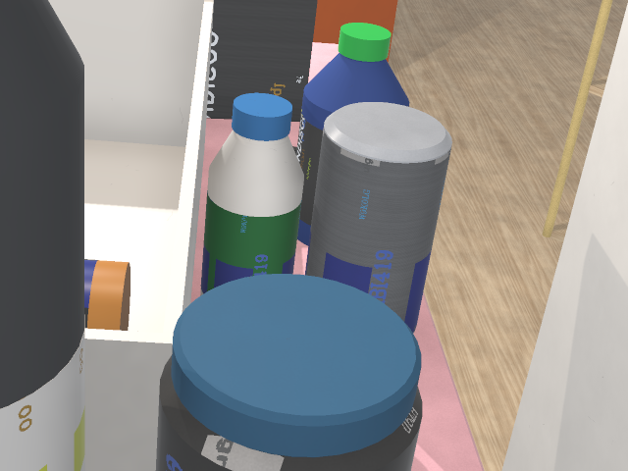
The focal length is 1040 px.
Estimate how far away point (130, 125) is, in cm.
74.0
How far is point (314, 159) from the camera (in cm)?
62.8
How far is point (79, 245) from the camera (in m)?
0.276
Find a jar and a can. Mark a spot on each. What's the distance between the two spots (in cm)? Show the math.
Jar: pixel (289, 381), depth ≈ 29.2 cm
Can: pixel (379, 201), depth ≈ 51.4 cm
Gap in the image plane ≈ 7.0 cm
Depth gap = 51.4 - 29.2 = 22.2 cm
Total distance = sqrt(gap in the image plane^2 + depth gap^2) = sqrt(7.0^2 + 22.2^2) = 23.3 cm
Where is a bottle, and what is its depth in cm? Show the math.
Location: (253, 195)
Opposite edges: (207, 192), (302, 199)
Span in the image = sqrt((302 - 207)^2 + (199 - 192)^2) = 95 px
True span ≈ 4.9 cm
Depth = focal length * true span / span in the image = 1040 * 4.9 / 95 = 53.6 cm
